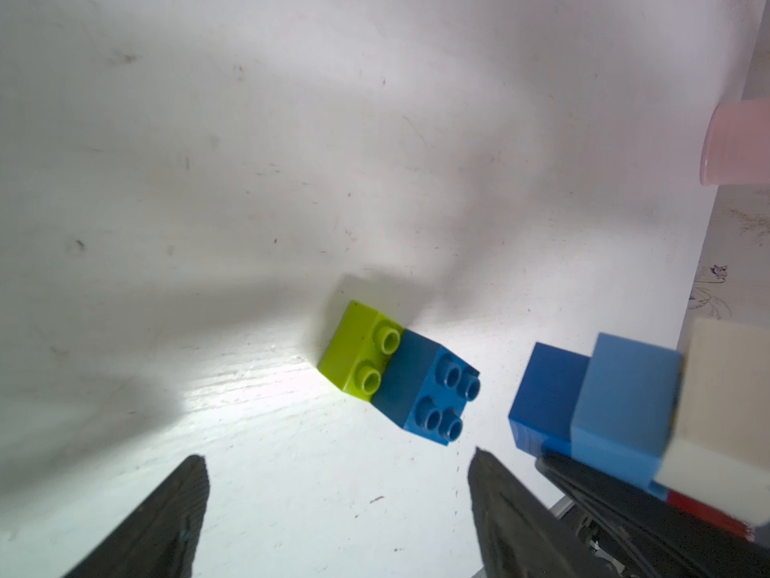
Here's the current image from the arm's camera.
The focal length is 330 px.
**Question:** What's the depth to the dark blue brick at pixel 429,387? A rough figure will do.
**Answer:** roughly 0.12 m

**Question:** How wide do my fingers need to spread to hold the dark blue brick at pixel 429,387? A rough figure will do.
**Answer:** roughly 0.04 m

